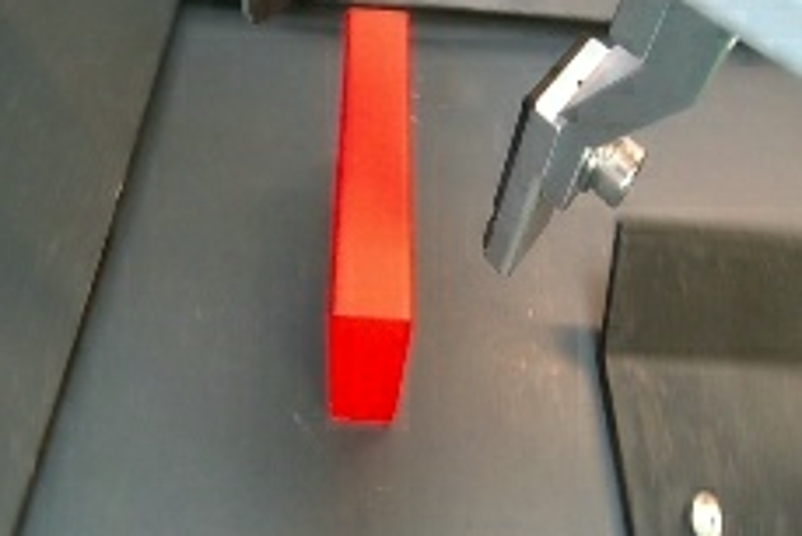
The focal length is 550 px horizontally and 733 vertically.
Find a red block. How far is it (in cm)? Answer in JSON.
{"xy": [369, 303], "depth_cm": 15.6}
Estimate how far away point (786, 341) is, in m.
0.207
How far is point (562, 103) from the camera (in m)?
0.108
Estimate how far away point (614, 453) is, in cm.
20.1
